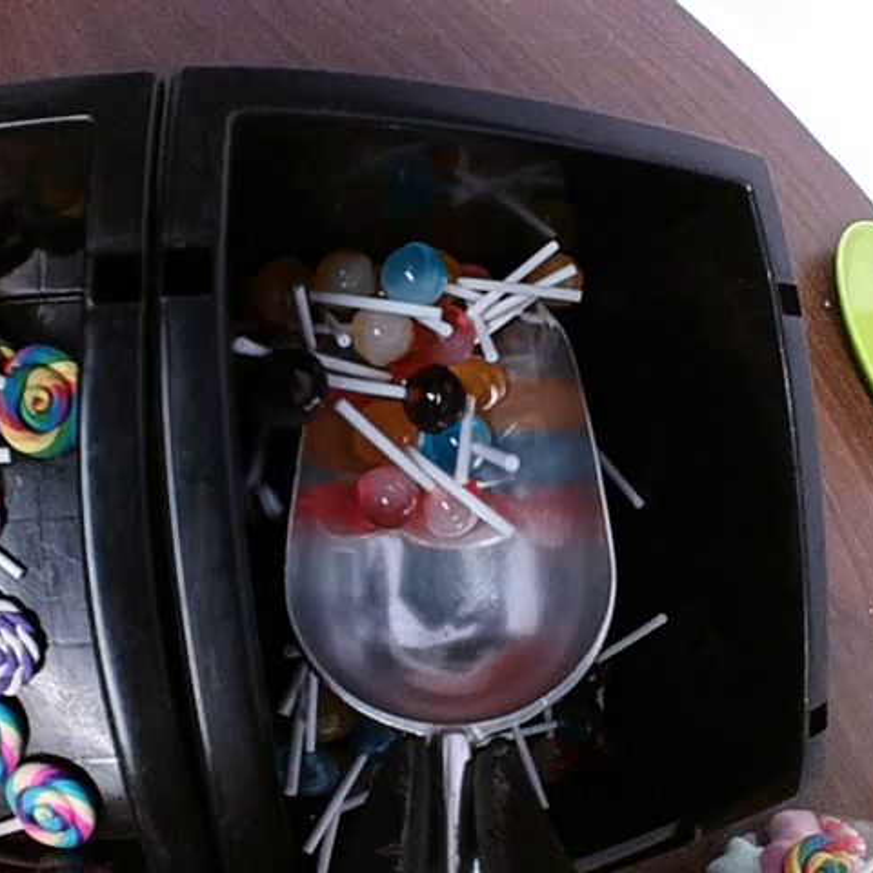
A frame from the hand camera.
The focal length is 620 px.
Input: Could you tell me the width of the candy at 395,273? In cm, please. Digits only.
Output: 1.4
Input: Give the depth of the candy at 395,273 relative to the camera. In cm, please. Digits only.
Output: 12.8
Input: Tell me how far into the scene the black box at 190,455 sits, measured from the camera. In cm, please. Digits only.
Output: 7.2
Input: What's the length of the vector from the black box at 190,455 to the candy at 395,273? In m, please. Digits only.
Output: 0.071
